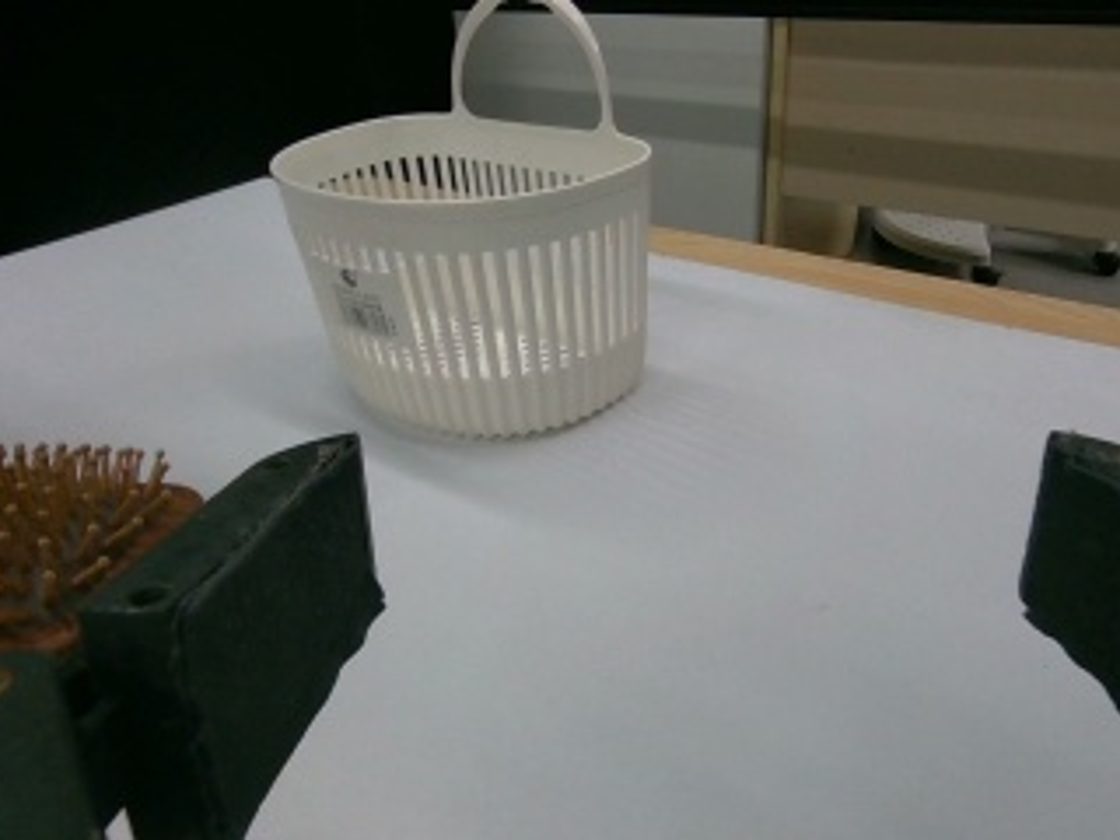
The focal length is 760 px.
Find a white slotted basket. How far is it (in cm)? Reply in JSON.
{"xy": [467, 281], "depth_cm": 26.5}
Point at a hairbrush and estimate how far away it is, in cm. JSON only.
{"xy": [12, 526], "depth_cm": 23.7}
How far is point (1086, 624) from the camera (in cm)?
8.7
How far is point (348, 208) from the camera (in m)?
0.259
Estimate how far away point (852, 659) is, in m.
0.210
